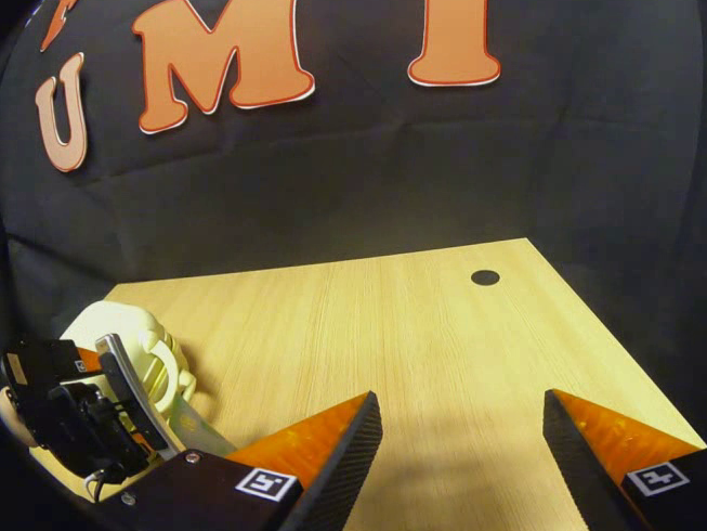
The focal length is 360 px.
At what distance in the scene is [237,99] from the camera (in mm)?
531

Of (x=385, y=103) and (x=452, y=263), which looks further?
(x=452, y=263)

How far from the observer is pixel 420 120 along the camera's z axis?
0.554 meters

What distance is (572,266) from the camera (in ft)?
2.401

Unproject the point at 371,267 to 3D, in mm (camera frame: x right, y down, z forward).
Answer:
(38, 4, 728)

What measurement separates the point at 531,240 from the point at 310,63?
624 mm

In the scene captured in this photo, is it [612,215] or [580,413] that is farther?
[612,215]

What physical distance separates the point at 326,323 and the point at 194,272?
41.0 centimetres

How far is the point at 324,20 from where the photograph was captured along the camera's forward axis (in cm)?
43.9

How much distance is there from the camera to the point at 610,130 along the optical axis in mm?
514

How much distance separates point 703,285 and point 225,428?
92.2 centimetres

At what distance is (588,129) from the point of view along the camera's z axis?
52.5 cm

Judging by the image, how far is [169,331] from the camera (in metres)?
0.633

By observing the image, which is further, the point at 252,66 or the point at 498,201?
the point at 498,201

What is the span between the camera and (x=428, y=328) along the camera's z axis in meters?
0.525

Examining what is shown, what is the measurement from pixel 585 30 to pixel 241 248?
85.2 cm

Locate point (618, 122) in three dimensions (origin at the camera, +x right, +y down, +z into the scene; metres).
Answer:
(0.506, -0.326, 0.491)
